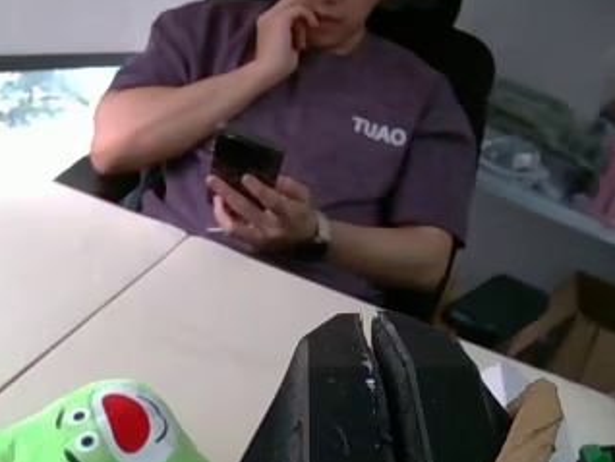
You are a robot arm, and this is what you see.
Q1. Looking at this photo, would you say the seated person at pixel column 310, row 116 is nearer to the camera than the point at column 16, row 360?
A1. no

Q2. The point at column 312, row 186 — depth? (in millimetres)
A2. It's 1060 mm away.

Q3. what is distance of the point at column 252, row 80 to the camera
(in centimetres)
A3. The camera is 103.8 cm from the point at column 252, row 80.

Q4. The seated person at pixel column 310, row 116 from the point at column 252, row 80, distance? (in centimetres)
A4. That's roughly 9.8 cm.

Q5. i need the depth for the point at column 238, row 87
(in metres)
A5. Around 1.036 m.

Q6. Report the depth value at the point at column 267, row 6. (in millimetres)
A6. Approximately 1164 mm.

